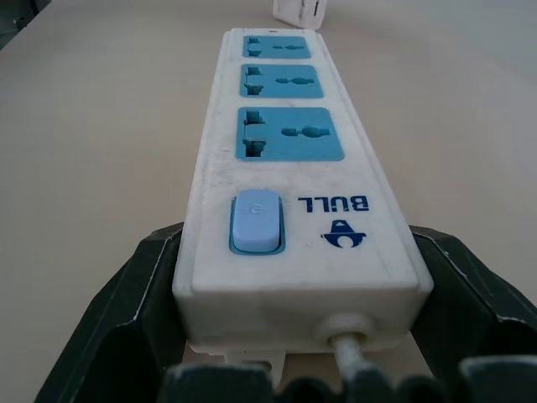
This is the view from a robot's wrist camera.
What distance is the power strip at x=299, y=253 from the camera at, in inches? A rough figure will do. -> 3 inches
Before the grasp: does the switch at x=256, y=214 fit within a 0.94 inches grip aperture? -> Yes
